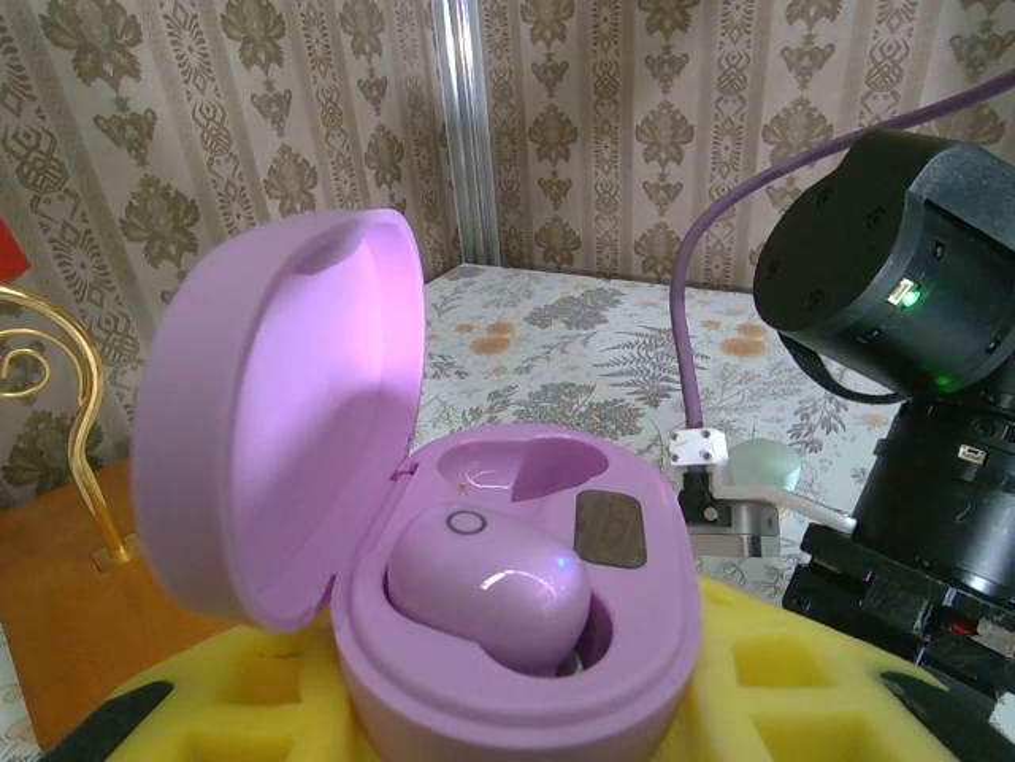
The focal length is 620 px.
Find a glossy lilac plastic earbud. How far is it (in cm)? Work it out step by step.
Location: (478, 575)
Endpoints: (400, 537), (582, 628)
Apparent size = sqrt((582 - 400)**2 + (628 - 537)**2) = 203 px
Actual size ~ 2.0 cm
Distance = focal length * actual size / apparent size = 620 * 2.0 / 203 = 6.1 cm
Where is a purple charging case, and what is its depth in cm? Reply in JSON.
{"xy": [279, 483], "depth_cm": 6.9}
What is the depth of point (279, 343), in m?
0.067
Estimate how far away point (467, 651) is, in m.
0.055
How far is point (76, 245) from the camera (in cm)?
44.6
